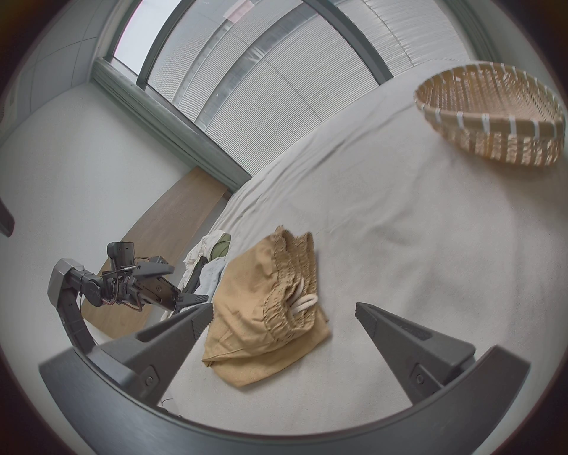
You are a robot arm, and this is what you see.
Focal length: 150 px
(1) How far does the camera sit from pixel 324,303?
Solution: 173 millimetres
(2) Compute the depth of pixel 394,152 in camera coordinates.
Solution: 233 millimetres
(3) How far does pixel 380,232 lie from the point of view of this shot?
Solution: 173 millimetres
(4) What's the z-distance of pixel 359,134 from the camera?
Solution: 380 millimetres
(5) How far into the scene is pixel 362,255, counting from the camera?
Solution: 174 millimetres
(6) How far away from the viewer does pixel 147,266 sit?
Solution: 180 millimetres
(7) Find the depth of pixel 348,294.
Solution: 158 millimetres
